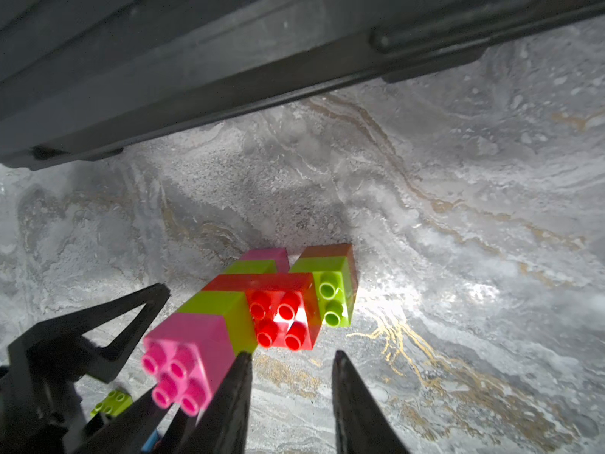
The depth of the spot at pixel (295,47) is three inches.
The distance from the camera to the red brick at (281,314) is five inches.
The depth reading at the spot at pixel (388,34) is three inches.
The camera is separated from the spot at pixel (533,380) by six inches.
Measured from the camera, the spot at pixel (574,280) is five inches away.
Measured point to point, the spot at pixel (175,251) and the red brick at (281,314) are six inches apart.
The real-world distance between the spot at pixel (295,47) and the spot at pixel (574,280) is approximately seven inches.
